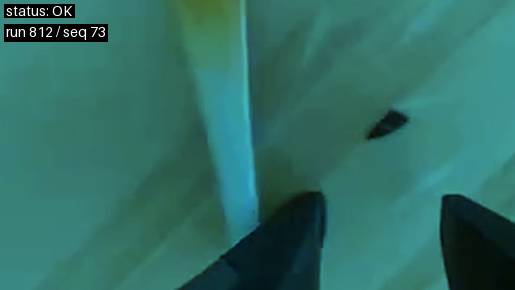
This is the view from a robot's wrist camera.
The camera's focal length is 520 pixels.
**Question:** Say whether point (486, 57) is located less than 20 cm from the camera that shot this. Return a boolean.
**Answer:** true

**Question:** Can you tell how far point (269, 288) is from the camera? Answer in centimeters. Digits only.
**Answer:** 6.6

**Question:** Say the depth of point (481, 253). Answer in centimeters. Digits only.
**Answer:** 7.9

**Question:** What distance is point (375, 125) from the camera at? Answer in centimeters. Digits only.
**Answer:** 10.9

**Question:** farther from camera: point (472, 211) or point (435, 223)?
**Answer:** point (435, 223)

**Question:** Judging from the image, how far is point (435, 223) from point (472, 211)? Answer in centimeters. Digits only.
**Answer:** 2.9

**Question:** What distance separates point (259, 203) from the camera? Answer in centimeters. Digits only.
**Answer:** 11.1

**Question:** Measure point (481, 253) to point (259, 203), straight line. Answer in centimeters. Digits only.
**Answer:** 4.8

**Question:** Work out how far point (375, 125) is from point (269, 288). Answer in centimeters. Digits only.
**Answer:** 5.3

